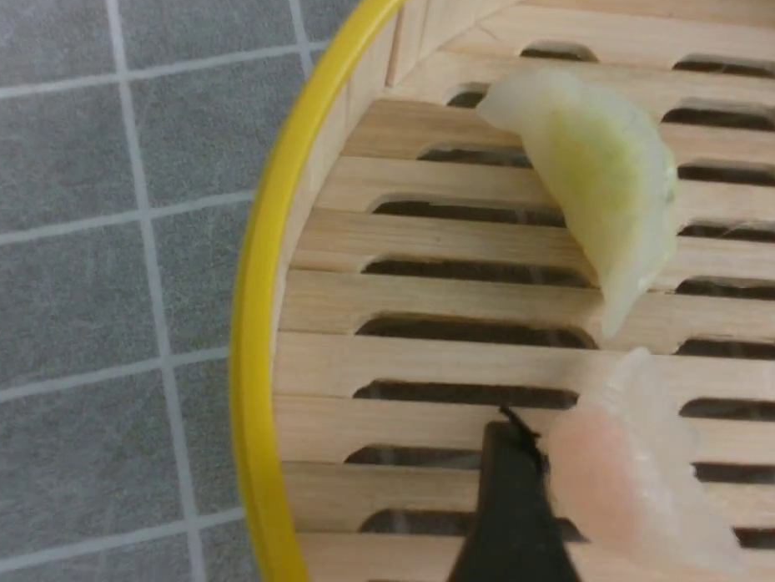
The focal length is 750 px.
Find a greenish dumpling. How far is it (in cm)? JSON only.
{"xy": [596, 190], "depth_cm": 16.1}
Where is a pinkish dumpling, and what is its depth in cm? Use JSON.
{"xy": [623, 474], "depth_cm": 14.9}
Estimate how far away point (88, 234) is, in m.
0.195
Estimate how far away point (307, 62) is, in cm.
21.2
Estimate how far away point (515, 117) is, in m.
0.172
